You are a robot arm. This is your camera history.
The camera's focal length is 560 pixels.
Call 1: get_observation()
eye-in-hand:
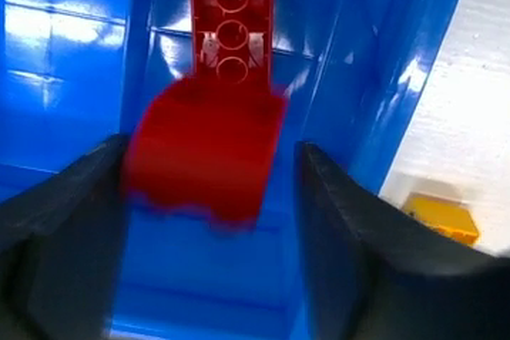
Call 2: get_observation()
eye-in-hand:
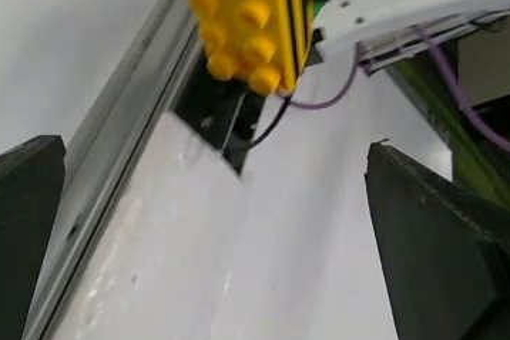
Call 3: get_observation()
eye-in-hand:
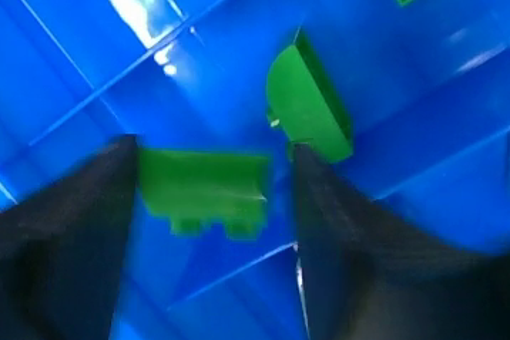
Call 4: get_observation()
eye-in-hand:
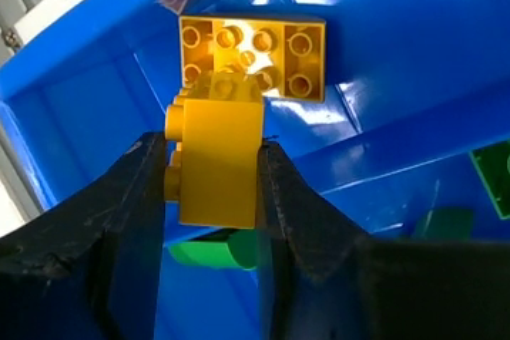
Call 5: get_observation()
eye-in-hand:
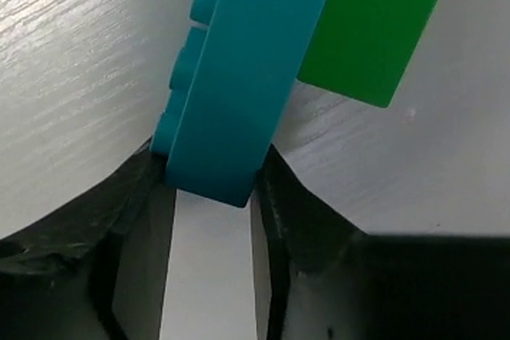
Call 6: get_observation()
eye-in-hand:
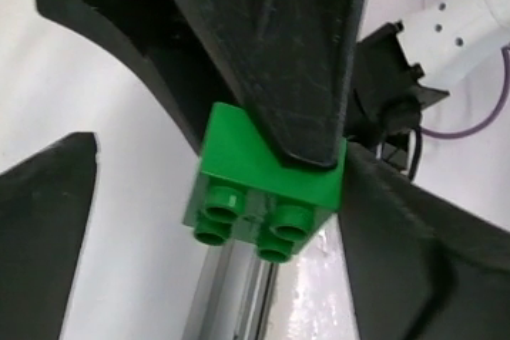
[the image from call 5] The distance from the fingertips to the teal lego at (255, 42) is 5.0 cm.
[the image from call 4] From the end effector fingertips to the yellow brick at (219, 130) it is 1.7 cm.
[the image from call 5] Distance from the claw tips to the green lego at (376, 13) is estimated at 6.0 cm.
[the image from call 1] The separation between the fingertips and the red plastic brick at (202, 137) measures 1.2 cm.
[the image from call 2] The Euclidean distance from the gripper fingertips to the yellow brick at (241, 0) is 4.2 cm.
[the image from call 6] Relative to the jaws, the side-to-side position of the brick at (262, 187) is 1.3 cm to the right.
